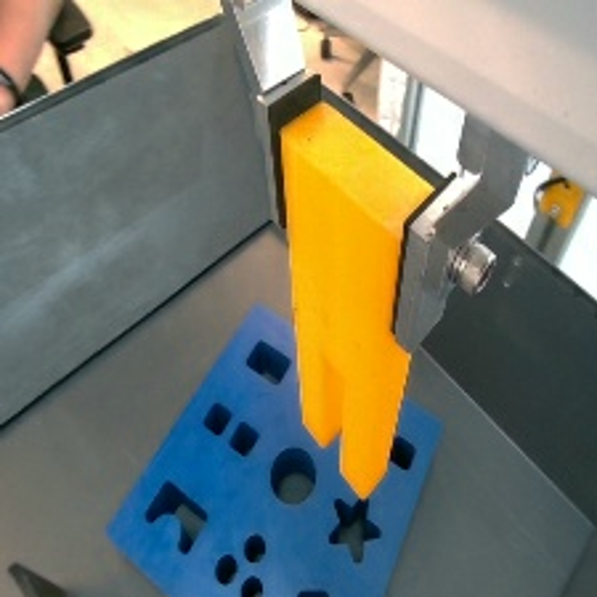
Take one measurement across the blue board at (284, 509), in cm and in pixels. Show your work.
Actual size ≈ 22.6 cm
Edge pixels: (170, 435), (388, 576)
Size in pixels = √((388 − 170)² + (576 − 435)²) = 260 px
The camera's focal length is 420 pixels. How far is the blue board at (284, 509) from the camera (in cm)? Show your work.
Depth = focal length × actual size / size in pixels = 420 × 22.6 / 260 = 36.5 cm
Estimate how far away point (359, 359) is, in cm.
16.3
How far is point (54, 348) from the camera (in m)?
0.470
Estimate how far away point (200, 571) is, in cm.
34.7
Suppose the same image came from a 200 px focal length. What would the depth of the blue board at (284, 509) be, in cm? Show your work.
Depth = focal length × actual size / size in pixels = 200 × 22.6 / 260 = 17.4 cm
